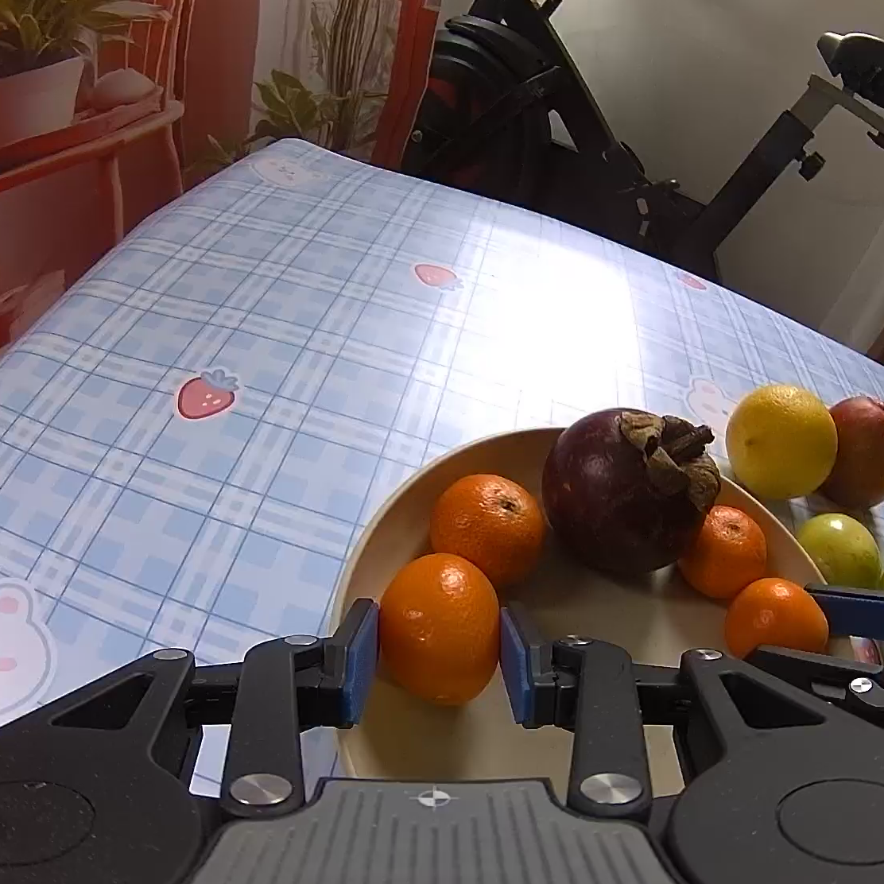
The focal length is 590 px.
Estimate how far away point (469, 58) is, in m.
0.93
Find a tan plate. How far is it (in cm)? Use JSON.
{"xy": [405, 736], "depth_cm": 15.0}
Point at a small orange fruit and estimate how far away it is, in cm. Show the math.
Position in the image: (440, 610)
Edges: (439, 553), (439, 703)
Apparent size = 703 - 553 = 150 px
Real size: about 3.9 cm
Depth = focal length * real size / apparent size = 590 * 3.9 / 150 = 15.3 cm
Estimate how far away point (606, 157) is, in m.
0.76
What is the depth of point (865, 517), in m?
0.28
